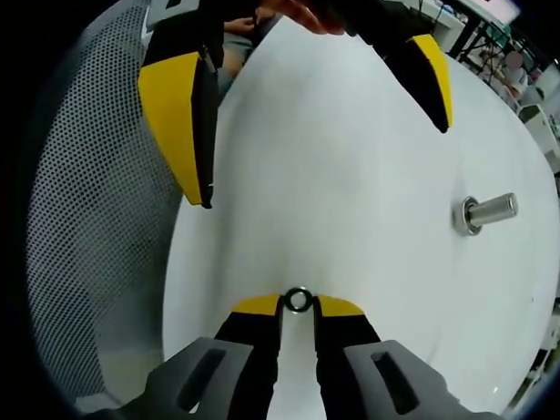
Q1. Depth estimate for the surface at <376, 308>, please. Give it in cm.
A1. 11.3

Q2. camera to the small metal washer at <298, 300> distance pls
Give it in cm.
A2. 11.8

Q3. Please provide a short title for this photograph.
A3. Robot Grippers Handling Small Hardware

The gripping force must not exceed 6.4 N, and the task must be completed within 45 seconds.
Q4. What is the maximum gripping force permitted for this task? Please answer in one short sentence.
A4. The maximum permitted gripping force is 6.4 N.

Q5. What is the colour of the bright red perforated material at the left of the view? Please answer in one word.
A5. Grey

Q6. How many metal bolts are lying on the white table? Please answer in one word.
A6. One

